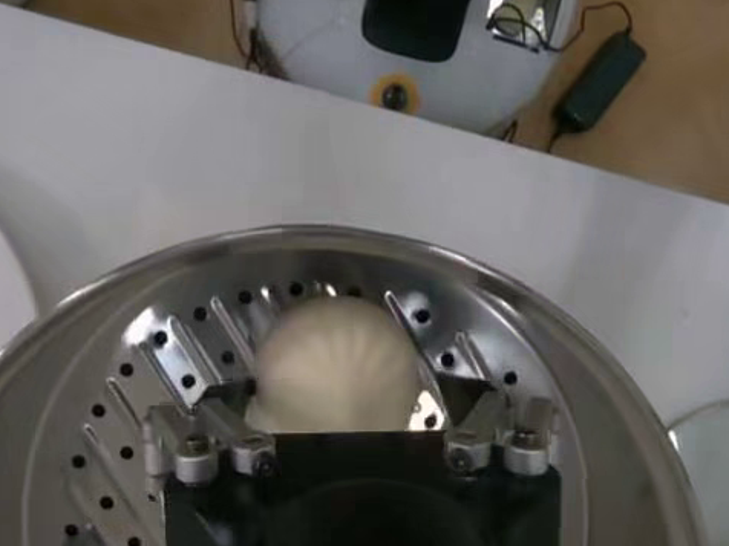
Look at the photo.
**Question:** Distance of the surface at (242, 152) from the lens, in mm?
**Answer:** 382

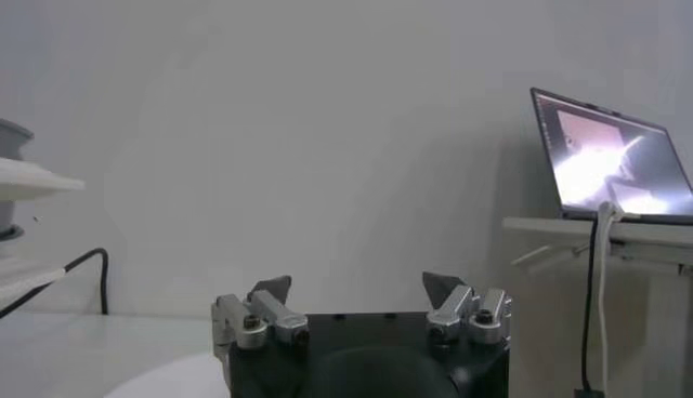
**Question:** Distance of the laptop at pixel (612, 153) from the lens, in mm?
**Answer:** 652

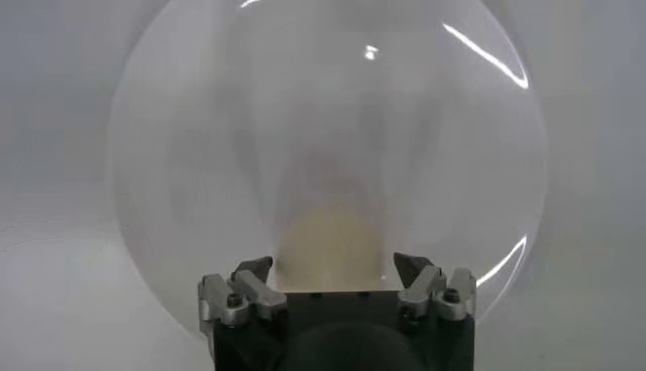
**Question:** Distance of the plate at pixel (203, 151) from the lens, in mm?
**Answer:** 251

